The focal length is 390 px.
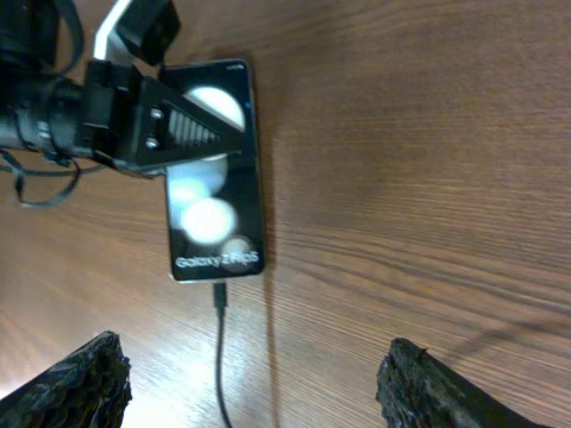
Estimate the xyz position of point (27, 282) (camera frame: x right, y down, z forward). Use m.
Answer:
(-0.417, 0.111, 0.592)

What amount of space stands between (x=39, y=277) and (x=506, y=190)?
61.4 cm

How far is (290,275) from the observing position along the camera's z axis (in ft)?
0.905

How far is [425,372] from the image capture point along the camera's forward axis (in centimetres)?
7.6

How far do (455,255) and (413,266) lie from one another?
23 millimetres

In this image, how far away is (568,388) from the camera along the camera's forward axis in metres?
0.181

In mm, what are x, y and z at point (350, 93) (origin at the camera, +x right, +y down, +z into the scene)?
(42, -79, 256)

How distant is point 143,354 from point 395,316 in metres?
0.271

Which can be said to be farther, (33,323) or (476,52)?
(33,323)

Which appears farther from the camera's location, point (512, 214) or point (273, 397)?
point (273, 397)

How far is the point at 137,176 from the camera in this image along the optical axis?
29.8 cm

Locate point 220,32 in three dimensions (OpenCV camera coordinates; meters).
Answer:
(-0.058, -0.161, 0.339)

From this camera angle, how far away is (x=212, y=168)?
286 mm

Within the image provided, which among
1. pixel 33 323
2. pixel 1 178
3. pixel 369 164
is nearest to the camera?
pixel 369 164

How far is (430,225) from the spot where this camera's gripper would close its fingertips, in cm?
15.6

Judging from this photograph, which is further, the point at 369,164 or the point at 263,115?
the point at 263,115

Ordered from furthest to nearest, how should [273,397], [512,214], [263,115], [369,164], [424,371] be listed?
[263,115] → [273,397] → [369,164] → [512,214] → [424,371]

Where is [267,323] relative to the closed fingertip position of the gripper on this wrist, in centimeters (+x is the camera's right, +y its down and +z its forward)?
(-0.7, 4.7, 19.2)

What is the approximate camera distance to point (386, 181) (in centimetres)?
23.8

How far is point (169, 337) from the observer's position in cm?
35.7

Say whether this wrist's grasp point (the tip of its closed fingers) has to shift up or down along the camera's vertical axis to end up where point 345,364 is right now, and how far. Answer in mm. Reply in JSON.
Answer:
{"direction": "down", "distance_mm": 60}

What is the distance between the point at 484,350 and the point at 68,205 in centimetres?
51.3

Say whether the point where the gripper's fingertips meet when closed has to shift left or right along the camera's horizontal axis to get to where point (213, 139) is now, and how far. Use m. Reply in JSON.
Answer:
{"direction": "left", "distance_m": 0.046}

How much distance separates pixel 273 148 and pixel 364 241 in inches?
4.01

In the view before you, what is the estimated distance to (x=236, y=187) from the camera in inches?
11.32

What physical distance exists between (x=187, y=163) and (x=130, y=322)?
8.43 inches

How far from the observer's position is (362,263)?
24.4 cm
